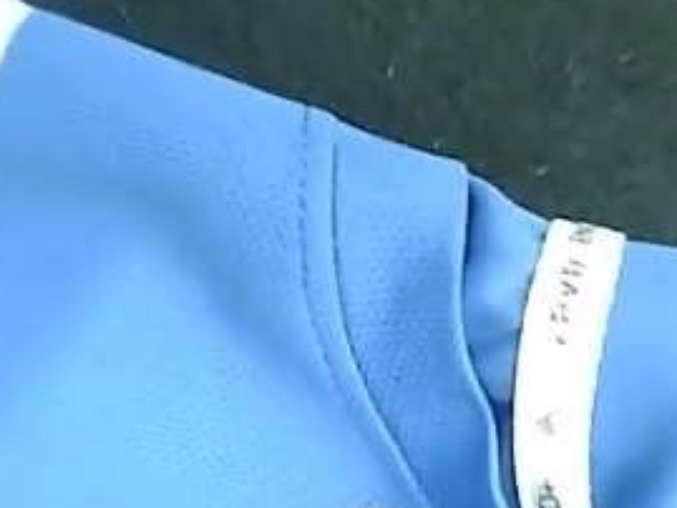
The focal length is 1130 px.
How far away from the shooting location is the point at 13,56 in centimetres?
16.6

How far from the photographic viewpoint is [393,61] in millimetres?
185

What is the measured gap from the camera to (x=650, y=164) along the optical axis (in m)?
0.185

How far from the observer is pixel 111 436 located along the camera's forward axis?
0.557 feet

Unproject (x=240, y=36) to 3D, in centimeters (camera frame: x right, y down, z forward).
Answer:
(-1.5, -3.4, 18.6)

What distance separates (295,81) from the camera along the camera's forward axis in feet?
0.611

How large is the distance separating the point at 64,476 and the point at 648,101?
0.108 meters

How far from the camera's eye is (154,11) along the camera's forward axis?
187mm

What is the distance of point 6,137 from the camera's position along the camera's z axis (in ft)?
0.550

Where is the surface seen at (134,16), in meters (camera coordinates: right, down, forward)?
(-0.031, -0.036, 0.187)

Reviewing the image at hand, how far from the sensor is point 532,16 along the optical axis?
0.185 metres

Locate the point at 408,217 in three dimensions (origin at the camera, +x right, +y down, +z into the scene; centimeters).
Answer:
(1.0, -0.5, 15.8)

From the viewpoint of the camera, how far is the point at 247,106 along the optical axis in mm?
160

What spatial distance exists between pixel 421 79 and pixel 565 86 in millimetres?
23
